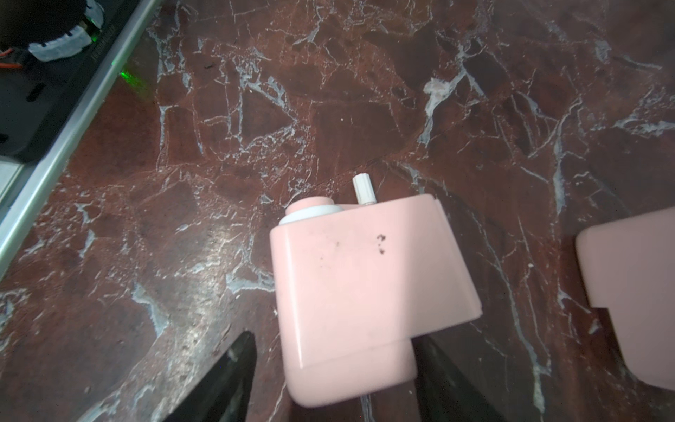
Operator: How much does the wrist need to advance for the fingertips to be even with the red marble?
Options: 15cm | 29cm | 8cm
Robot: 15cm
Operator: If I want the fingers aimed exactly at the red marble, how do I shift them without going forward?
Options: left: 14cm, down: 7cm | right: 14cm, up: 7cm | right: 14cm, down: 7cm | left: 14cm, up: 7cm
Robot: right: 14cm, up: 7cm
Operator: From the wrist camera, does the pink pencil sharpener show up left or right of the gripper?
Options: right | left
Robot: right
